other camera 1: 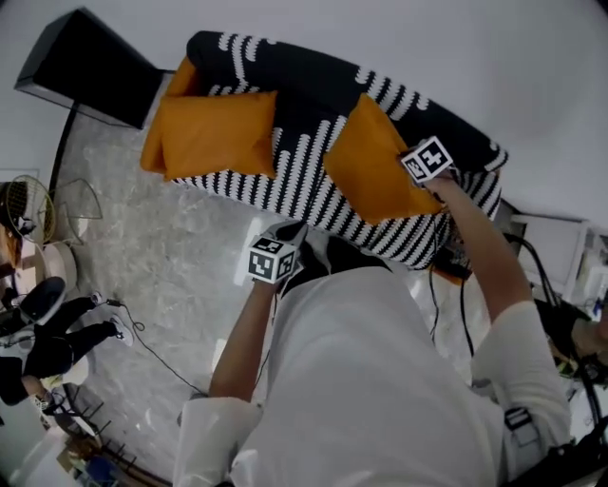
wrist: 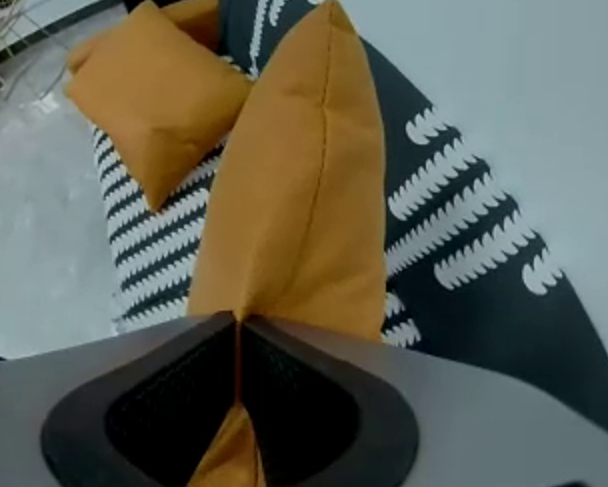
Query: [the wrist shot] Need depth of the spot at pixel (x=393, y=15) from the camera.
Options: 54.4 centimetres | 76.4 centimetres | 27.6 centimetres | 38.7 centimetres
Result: 38.7 centimetres
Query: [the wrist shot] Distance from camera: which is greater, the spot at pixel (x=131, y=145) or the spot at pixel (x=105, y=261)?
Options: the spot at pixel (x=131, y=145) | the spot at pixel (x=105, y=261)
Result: the spot at pixel (x=105, y=261)
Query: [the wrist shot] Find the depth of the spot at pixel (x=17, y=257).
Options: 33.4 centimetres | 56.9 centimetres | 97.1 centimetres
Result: 97.1 centimetres
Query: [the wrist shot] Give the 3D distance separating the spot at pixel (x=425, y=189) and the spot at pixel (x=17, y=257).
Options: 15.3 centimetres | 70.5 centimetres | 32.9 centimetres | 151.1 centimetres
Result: 151.1 centimetres
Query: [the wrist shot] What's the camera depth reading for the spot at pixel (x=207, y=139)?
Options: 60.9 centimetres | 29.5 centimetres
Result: 60.9 centimetres
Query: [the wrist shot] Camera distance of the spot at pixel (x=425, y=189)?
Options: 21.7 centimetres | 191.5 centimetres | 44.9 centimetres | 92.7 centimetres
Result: 44.9 centimetres
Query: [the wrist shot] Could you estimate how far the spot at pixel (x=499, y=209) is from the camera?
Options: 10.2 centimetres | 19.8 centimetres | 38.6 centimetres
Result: 38.6 centimetres
